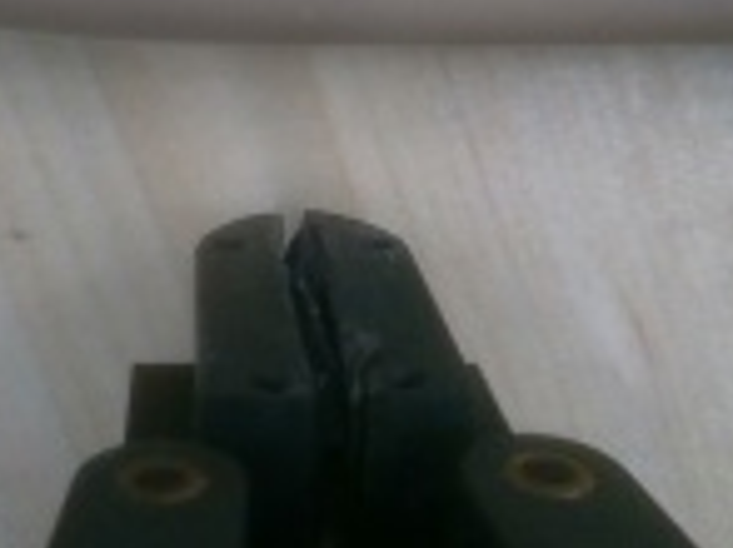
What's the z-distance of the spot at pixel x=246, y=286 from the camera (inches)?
3.4 in
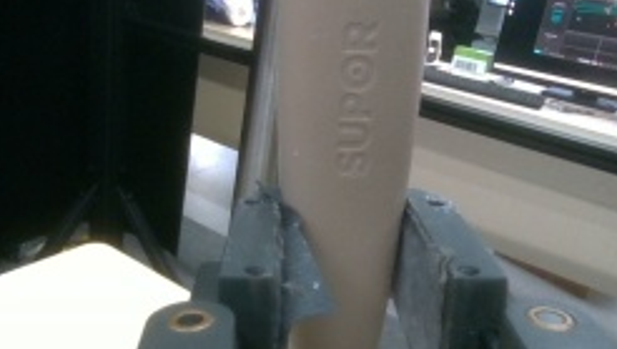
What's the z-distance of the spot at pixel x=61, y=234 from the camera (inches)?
56.8 in
